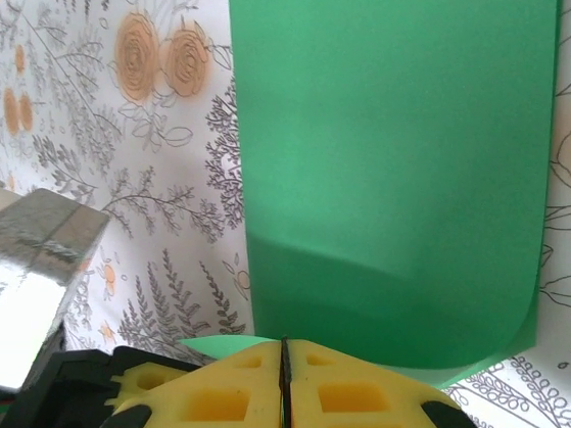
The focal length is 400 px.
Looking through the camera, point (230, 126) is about 14.8 centimeters away.
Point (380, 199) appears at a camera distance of 11.1 centimeters.
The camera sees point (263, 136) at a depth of 13.7 centimeters.
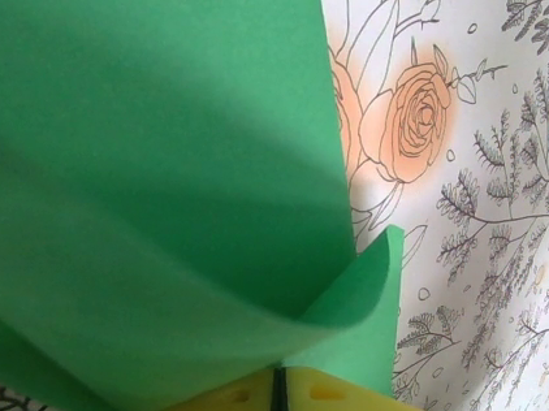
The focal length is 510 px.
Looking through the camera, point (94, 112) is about 5.8 centimeters away.
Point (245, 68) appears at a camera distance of 7.2 centimeters.
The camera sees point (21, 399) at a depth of 6.0 centimeters.
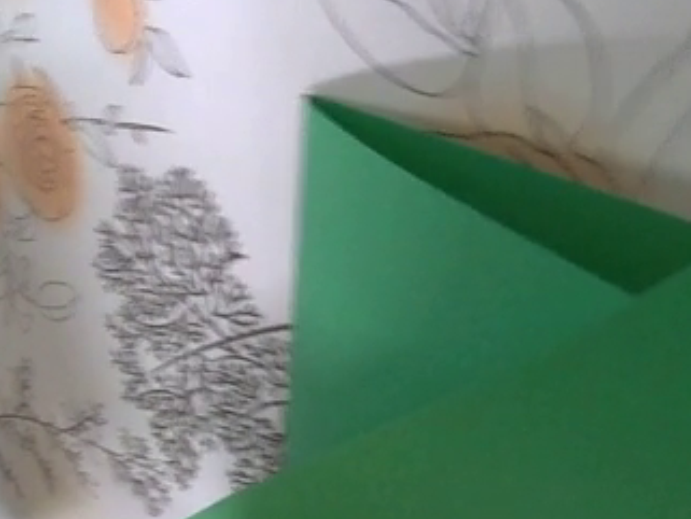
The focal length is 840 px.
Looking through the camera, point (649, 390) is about 6.9 centimeters away.
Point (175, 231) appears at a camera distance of 13.7 centimeters.
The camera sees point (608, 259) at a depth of 8.0 centimeters.
